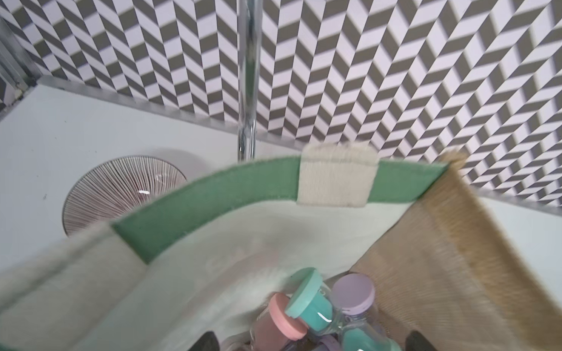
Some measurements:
Find the depth of the spot at (556, 12). Report lengths in cm. A rough figure will do. Answer in a sentence.
I'd say 26 cm.
Tell me the distance from the viewpoint to the canvas bag at (269, 184). Report lengths in cm. A rough figure will do. Answer in a sentence.
Its depth is about 13 cm.
How far is the spot at (46, 256) from where the picture was taken in cm? A rough figure will do. Answer in a sentence.
The spot at (46, 256) sits about 8 cm away.
Of the spot at (13, 113) and the spot at (470, 217), which lies nearer to the camera? Answer in a sentence.
The nearer one is the spot at (470, 217).
If I'm looking through this camera, how far away is the spot at (348, 92) in cm? A rough figure will do. Tell me briefly.
Roughly 38 cm from the viewpoint.
If you stretched a string from the canvas bag at (269, 184) straight to the spot at (478, 86), how long would it be in cm? A rough figure will do. Tell me briefly.
About 36 cm, straight-line.
What depth would a depth sensor at the camera report for the spot at (478, 86) in cm? A rough figure will do. Answer in a sentence.
Its depth is about 33 cm.
